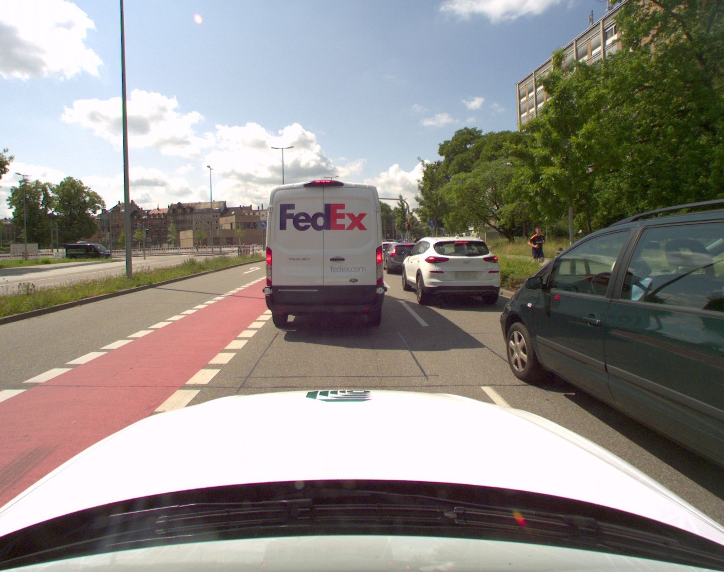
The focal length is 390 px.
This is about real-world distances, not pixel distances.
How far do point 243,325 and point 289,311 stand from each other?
98cm

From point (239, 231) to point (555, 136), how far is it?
234 ft

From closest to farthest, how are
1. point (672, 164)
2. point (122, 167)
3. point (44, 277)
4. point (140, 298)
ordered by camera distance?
1. point (140, 298)
2. point (122, 167)
3. point (672, 164)
4. point (44, 277)

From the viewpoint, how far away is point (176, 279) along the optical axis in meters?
15.1

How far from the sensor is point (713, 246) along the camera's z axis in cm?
389

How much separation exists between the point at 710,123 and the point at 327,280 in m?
20.3

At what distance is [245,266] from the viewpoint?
23907mm

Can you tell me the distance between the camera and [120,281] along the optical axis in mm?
12177

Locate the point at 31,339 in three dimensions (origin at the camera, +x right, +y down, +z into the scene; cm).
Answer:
(-534, 85, 605)

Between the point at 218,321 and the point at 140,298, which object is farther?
the point at 140,298

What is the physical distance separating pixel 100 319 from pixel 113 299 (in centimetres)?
324

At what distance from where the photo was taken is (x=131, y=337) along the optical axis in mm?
6319

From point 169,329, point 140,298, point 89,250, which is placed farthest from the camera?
point 89,250

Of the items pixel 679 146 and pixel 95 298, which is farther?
pixel 679 146

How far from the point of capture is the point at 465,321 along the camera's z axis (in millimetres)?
7752

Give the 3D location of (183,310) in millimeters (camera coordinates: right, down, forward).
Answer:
(-4126, 540, 8814)

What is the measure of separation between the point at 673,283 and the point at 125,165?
50.8ft

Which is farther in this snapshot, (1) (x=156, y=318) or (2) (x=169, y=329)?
(1) (x=156, y=318)

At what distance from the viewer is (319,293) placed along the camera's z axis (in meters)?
6.23

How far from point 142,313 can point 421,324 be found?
234 inches

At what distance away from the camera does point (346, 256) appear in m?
6.34

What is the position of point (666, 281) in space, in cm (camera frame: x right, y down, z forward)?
(213, -5, 296)

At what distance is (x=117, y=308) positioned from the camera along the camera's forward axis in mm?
8958
